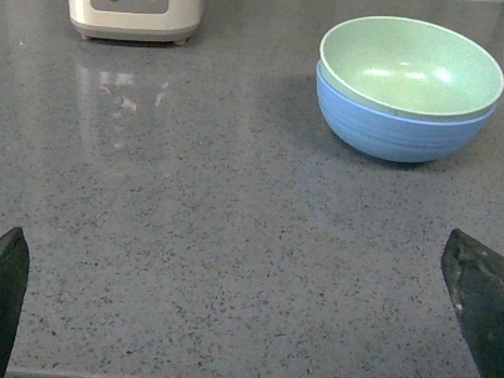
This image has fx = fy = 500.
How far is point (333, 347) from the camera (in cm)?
25.0
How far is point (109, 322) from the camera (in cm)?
25.9
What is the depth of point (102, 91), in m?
0.474
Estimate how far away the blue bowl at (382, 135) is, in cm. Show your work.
Physical size: about 10.9 cm
Edges: (320, 103), (470, 140)
Size in the image = sqrt((470 - 320)^2 + (140 - 103)^2) = 154 px
Depth = focal length * physical size / size in the image = 500 * 10.9 / 154 = 35.4 cm
